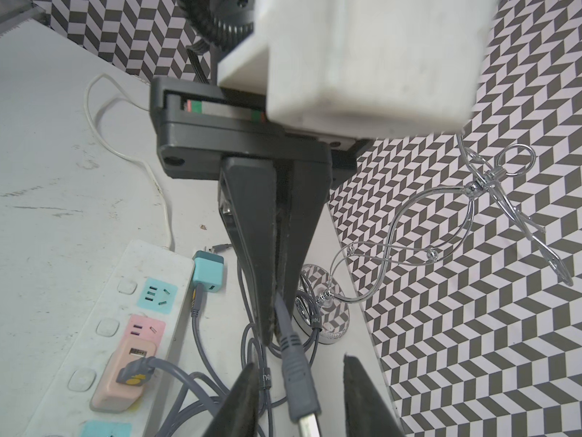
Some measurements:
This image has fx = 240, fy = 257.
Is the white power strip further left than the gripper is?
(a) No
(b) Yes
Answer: b
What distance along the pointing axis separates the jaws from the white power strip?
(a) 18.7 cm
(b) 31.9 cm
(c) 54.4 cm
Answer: a
